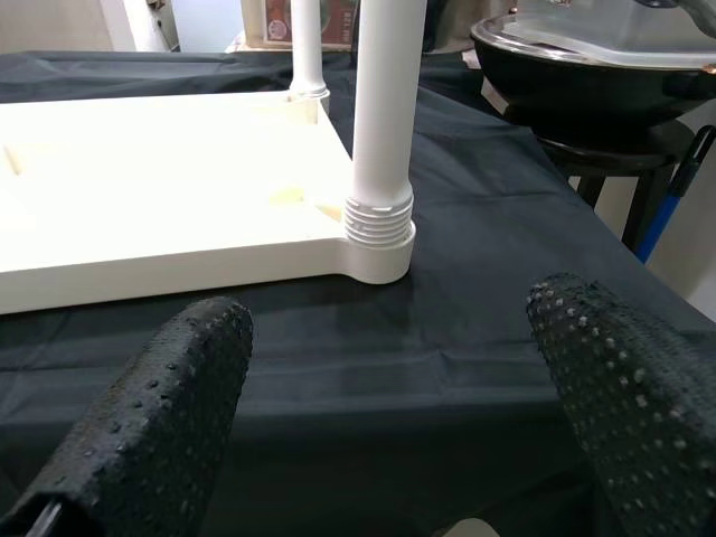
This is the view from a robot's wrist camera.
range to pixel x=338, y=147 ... 42 cm.
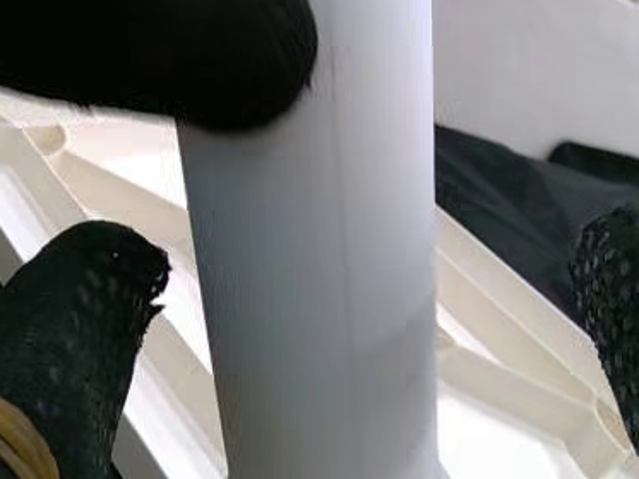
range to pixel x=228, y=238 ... 9 cm.
